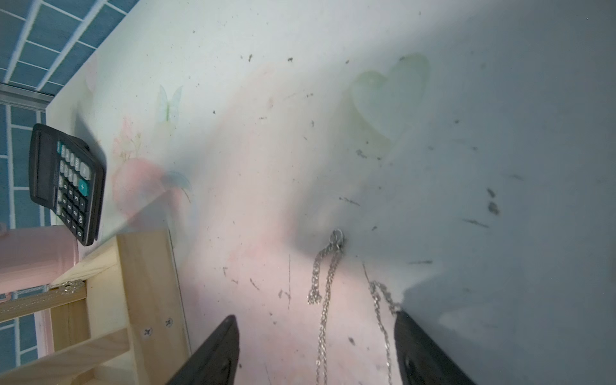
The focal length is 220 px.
Say whether the black calculator is less than 30in from the pincer tips. (yes/no) yes
